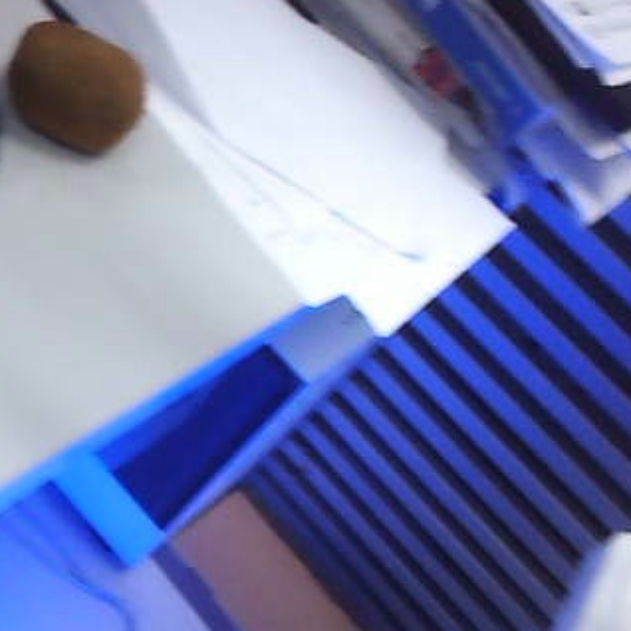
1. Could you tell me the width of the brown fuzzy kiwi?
Around 0.064 metres across.
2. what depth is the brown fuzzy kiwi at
About 0.429 metres.
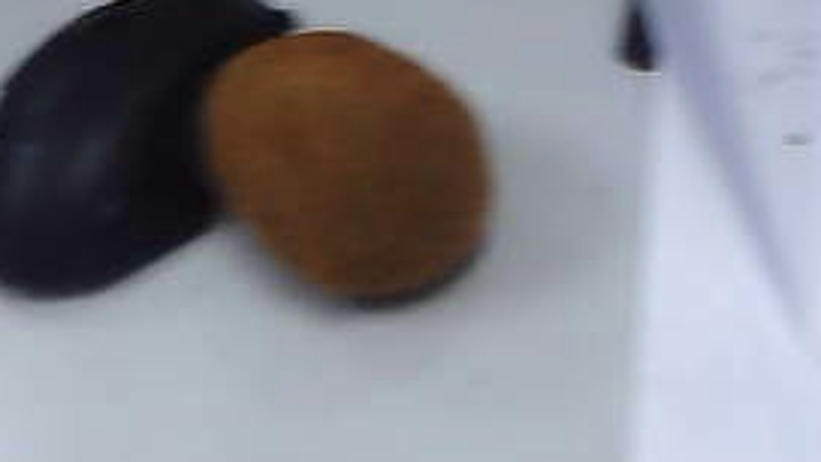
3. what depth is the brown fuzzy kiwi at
About 0.291 metres.
